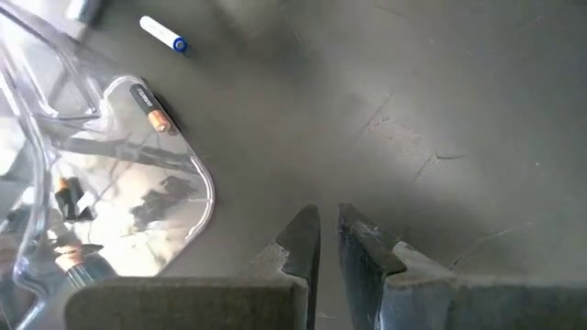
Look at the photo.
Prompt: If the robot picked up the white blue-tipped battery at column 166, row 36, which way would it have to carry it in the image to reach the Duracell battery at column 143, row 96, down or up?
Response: down

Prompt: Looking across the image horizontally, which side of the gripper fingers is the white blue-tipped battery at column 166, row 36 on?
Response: left

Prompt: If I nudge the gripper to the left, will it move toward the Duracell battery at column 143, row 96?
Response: yep

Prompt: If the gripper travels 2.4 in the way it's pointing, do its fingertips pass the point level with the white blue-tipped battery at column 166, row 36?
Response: nope

